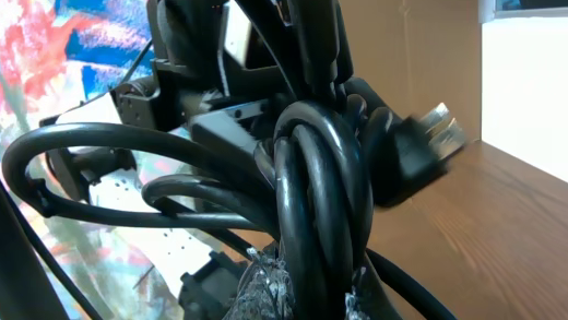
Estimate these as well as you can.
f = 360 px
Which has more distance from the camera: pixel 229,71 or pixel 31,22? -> Pixel 31,22.
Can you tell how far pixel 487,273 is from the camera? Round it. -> Approx. 23 inches.
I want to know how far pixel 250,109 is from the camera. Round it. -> Approx. 9 inches.
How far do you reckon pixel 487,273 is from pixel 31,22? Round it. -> Approx. 42 inches.
